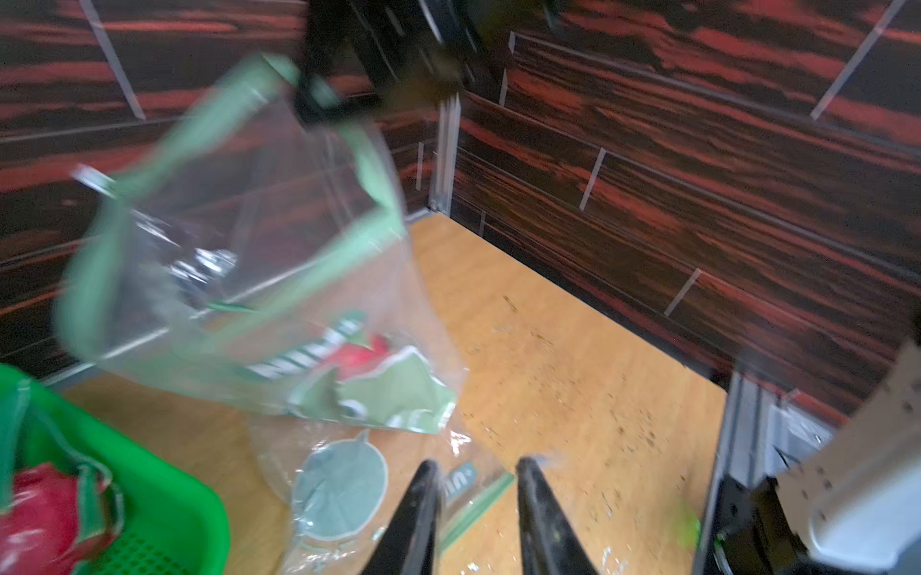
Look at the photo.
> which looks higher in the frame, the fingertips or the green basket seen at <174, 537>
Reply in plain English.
The fingertips are higher in the frame.
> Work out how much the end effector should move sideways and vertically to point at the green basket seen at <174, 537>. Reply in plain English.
Correction is 29.1 cm left and 25.5 cm down.
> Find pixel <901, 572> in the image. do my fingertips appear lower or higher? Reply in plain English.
The fingertips are higher in the image.
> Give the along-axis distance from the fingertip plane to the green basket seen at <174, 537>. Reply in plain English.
Around 11.7 cm forward.
